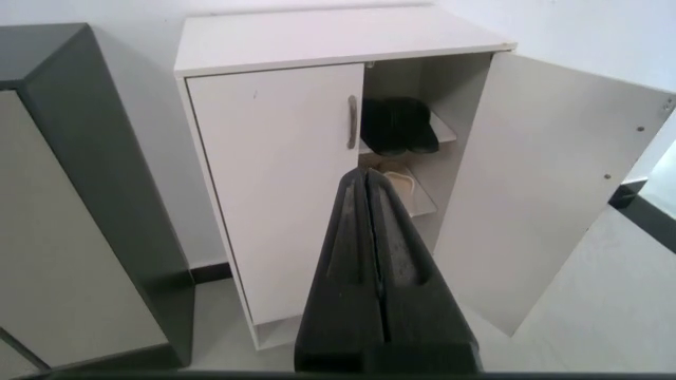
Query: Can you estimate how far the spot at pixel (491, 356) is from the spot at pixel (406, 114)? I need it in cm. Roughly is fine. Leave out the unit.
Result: 63
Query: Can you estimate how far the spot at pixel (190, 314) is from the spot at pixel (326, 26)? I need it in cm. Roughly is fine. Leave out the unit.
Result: 73
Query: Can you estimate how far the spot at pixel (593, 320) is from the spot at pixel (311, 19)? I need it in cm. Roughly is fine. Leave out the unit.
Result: 105
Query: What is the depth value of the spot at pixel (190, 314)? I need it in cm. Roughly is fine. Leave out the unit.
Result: 85
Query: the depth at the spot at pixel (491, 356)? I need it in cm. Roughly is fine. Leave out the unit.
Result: 84
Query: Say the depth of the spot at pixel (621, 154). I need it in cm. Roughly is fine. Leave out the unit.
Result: 45
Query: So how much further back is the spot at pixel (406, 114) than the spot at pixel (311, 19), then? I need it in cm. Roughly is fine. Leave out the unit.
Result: 9
